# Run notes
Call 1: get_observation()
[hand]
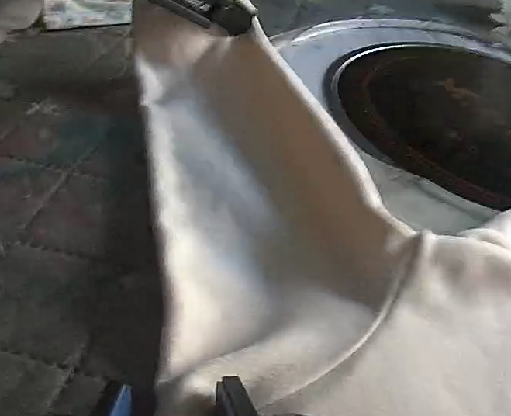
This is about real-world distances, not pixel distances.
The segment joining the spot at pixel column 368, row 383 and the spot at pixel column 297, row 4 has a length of 383 millimetres.
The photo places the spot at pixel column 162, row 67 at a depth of 279 millimetres.
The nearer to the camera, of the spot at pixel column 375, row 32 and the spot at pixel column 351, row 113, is the spot at pixel column 351, row 113.
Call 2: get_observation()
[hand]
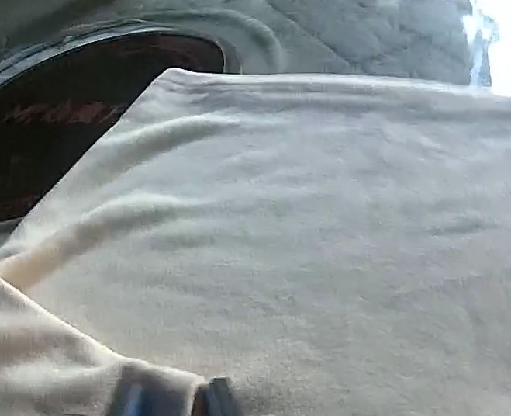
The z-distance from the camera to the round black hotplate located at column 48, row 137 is 347 millimetres.
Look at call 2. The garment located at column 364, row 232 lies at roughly 212 millimetres from the camera.
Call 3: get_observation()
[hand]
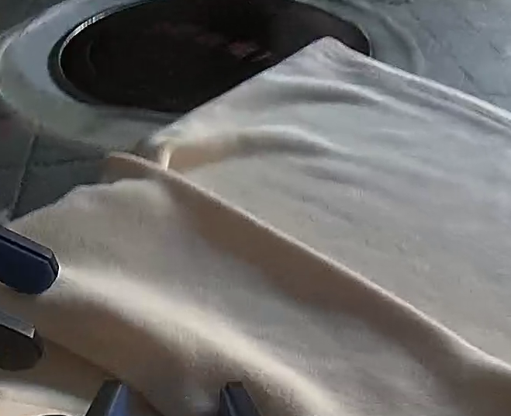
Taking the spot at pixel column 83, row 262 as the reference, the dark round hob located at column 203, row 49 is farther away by 197 millimetres.
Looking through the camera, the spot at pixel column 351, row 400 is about 172 millimetres away.
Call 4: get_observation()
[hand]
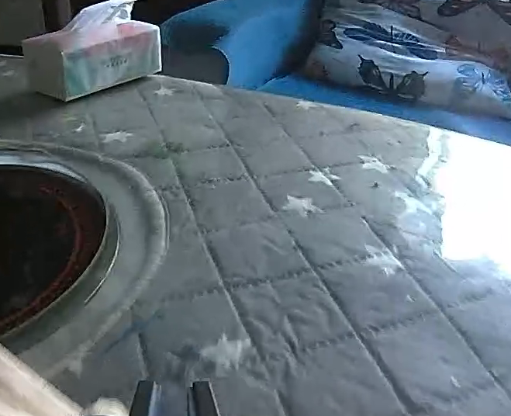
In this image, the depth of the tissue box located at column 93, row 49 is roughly 528 millimetres.
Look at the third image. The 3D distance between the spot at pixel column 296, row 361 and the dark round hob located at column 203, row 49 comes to 274 millimetres.
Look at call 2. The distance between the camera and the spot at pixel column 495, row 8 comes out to 356 millimetres.
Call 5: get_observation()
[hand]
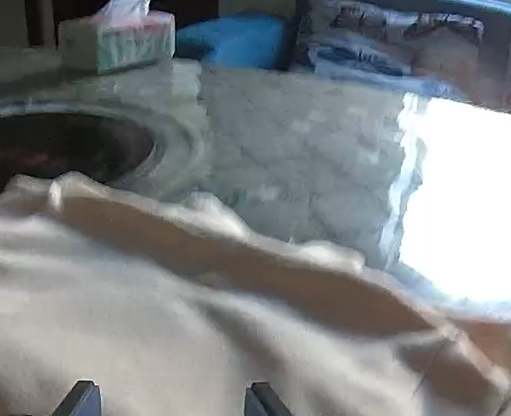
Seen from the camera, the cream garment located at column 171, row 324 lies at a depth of 216 millimetres.
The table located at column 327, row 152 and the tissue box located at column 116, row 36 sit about 326 millimetres from each other.
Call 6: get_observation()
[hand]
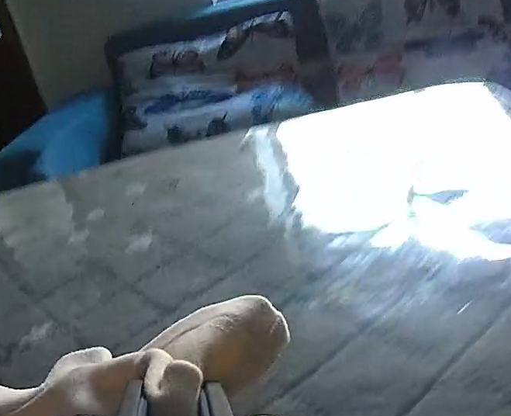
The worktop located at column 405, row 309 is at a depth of 285 millimetres.
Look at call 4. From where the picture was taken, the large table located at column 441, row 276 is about 319 millimetres away.
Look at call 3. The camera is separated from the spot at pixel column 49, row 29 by 429 millimetres.
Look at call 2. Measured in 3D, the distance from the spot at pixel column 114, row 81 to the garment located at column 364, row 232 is 242 millimetres.
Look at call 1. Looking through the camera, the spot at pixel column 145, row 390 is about 171 millimetres away.
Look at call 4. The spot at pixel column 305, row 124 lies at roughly 496 millimetres from the camera.
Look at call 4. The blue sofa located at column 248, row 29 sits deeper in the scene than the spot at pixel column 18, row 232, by 1046 millimetres.
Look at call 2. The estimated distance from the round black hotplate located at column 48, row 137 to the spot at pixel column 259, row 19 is 175 millimetres.
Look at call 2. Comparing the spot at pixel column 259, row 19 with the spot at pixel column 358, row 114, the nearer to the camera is the spot at pixel column 358, row 114.
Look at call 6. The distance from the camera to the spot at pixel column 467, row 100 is 546 millimetres.
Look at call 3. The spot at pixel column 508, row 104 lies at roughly 355 millimetres from the camera.
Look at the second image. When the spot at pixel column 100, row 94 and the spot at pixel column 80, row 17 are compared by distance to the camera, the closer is the spot at pixel column 100, row 94.
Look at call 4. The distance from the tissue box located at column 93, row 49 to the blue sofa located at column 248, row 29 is 922 millimetres.
